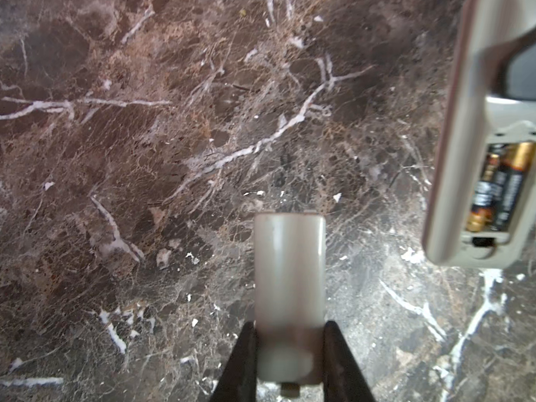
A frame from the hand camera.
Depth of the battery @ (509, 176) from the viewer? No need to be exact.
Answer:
It's roughly 12 cm from the lens.
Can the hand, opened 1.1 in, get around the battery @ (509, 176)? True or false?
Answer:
True
